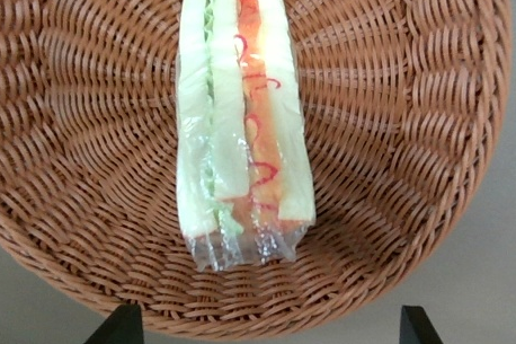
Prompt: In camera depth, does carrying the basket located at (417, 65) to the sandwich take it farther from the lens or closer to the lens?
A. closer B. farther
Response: A

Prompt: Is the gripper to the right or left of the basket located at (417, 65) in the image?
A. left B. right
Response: A

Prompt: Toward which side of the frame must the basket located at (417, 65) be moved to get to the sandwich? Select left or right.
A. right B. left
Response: B

